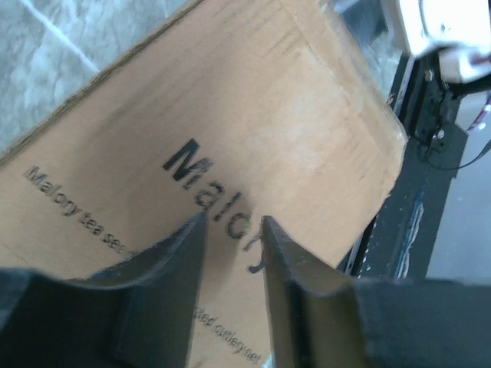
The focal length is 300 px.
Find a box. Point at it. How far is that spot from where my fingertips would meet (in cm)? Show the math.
Where the fingertips would meet: pixel (232, 221), depth: about 14.9 cm
Box: pixel (246, 113), depth: about 15.5 cm
Ahead = object depth - fingertip depth = 15.5 - 14.9 = 0.6 cm
Right of the fingertips: about 0.7 cm
Down from the fingertips: about -5.5 cm
Distance = sqrt(ahead^2 + right^2 + down^2) = sqrt(0.6^2 + 0.7^2 + (-5.5)^2) = 5.6 cm
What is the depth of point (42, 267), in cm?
12.2
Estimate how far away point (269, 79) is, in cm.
15.9
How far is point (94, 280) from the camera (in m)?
0.069
